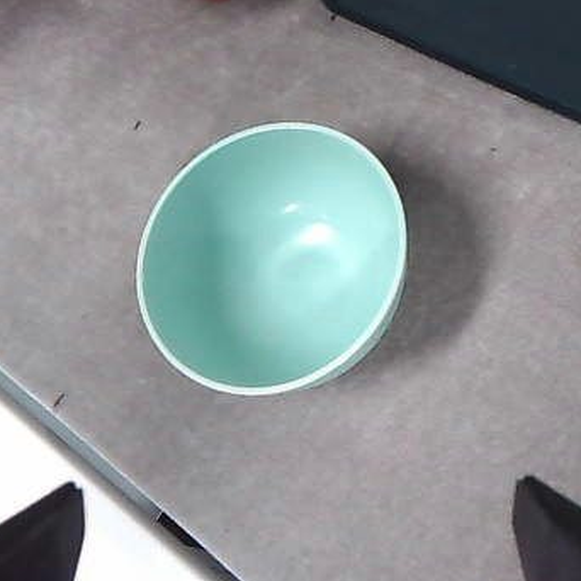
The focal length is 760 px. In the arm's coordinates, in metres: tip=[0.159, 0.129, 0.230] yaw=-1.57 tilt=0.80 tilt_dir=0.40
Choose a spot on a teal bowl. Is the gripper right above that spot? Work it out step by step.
Teal bowl: pixel (272, 260)
Spot straight below the gripper: (491, 565)
Gap right in the image: about -0.091 m
Gap up in the image: about 0.140 m
Image right, in the arm's axes = (cos(yaw), sin(yaw)) = (cos(-1.57), sin(-1.57)) = (0.001, -1.000)
Image up, in the arm's axes = (-sin(yaw), cos(yaw)) = (1.000, 0.001)
Move = gap right * image right + gap up * image up = -0.091 * (0.001, -1.000) + 0.140 * (1.000, 0.001) = (0.140, 0.091) m
New position = tip + move = (0.159, 0.129) + (0.140, 0.091) = (0.299, 0.220) m
Length of the move = sqrt(0.140^2 + 0.091^2) = 0.167 m
Lined up (within 0.02 m)? 0.167 >= 0.02, so no
